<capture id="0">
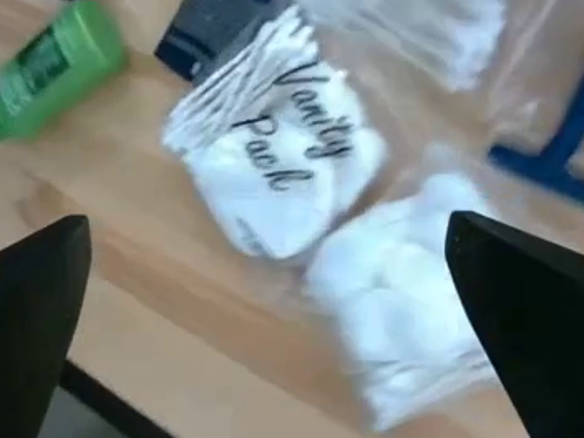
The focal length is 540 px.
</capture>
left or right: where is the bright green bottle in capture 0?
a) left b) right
a
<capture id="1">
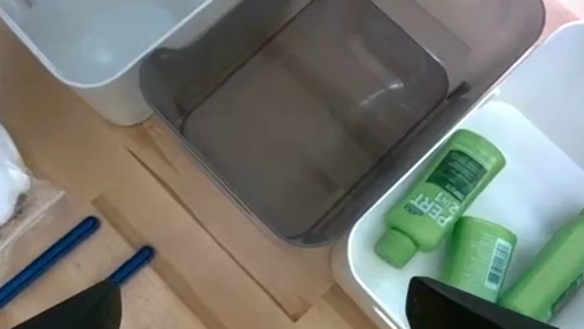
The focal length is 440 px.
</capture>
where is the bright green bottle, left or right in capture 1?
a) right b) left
a
